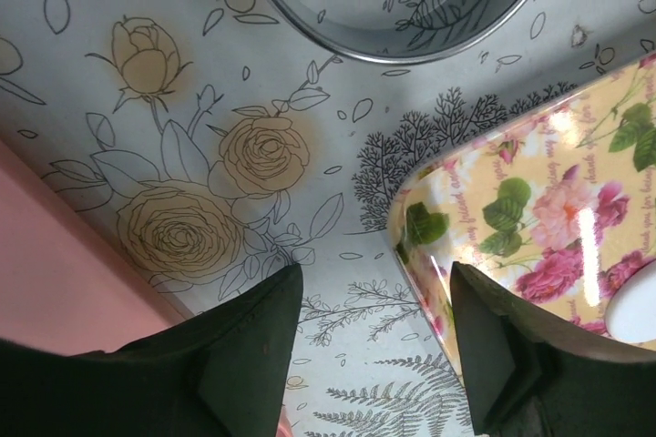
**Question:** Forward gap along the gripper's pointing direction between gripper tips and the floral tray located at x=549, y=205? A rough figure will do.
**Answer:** 0.02m

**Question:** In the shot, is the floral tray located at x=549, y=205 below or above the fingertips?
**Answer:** above

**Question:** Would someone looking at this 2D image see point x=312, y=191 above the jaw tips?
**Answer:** yes

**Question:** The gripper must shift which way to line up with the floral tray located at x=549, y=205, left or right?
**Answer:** right

